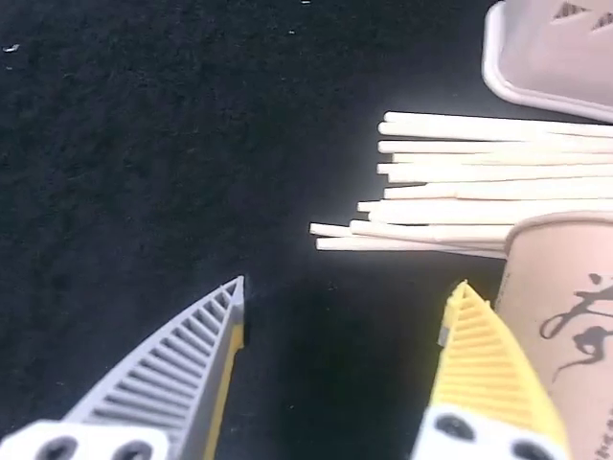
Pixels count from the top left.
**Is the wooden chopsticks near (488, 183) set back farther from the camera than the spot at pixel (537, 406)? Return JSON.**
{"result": true}

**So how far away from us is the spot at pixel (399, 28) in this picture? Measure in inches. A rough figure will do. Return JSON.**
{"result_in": 9}

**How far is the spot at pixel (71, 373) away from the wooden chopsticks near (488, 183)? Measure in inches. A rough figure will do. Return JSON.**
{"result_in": 7}

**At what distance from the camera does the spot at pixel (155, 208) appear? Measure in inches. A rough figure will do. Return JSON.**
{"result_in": 7}

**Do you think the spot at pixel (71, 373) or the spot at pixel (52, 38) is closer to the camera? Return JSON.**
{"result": "spot at pixel (71, 373)"}

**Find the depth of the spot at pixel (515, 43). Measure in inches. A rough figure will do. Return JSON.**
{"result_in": 8}

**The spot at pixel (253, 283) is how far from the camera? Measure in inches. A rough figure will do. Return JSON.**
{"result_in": 7}

